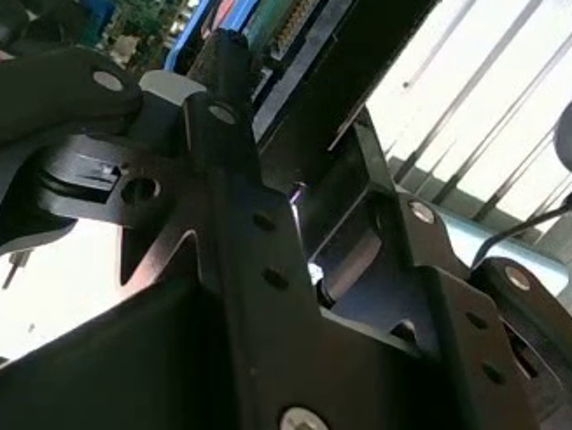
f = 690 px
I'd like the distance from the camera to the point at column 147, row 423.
I'd say 0.07 m.

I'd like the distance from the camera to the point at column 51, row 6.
I'd say 0.37 m.

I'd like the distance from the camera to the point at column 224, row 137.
I'd say 0.11 m.

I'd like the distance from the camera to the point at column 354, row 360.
I'd say 0.09 m.

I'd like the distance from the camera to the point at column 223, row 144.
I'd say 0.11 m.

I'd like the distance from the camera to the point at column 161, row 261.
I'd say 0.10 m.

